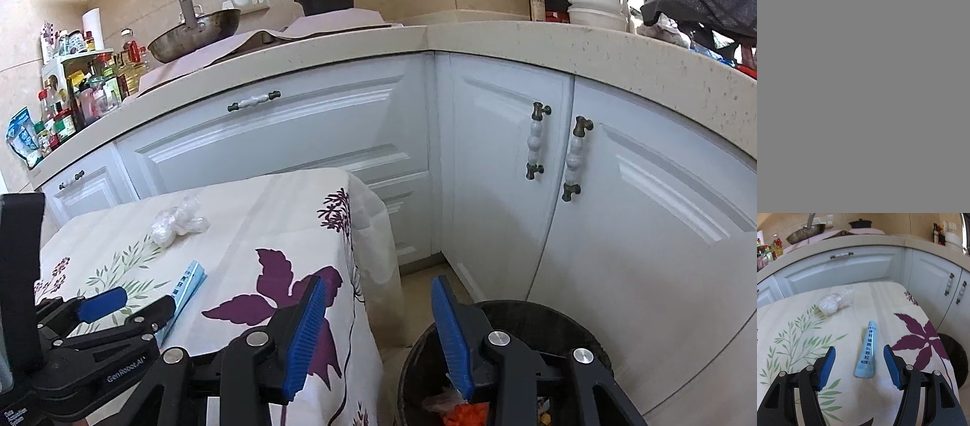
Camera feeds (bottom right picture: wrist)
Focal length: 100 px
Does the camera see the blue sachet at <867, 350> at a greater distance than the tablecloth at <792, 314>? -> No.
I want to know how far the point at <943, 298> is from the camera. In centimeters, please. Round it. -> 38 cm.
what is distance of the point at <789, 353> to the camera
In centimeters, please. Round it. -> 14 cm.
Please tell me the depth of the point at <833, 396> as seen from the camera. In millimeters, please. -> 94 mm.
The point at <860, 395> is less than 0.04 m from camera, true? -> No.
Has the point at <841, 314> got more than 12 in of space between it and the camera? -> No.
